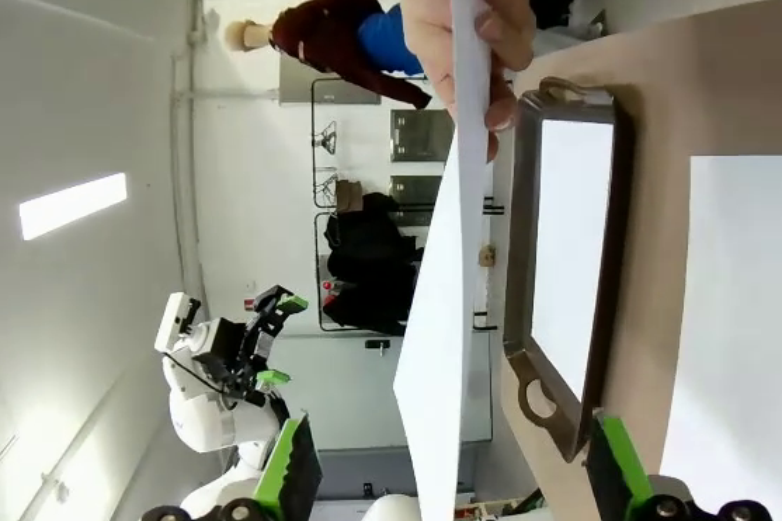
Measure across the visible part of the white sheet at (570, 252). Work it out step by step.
Physical span: about 29.7 cm
Opposite edges: (564, 380), (578, 122)
Span in the image = sqrt((578 - 564)^2 + (380 - 122)^2) = 258 px
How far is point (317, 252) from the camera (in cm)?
412.6
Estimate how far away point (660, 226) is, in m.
0.385
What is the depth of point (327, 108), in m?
3.812
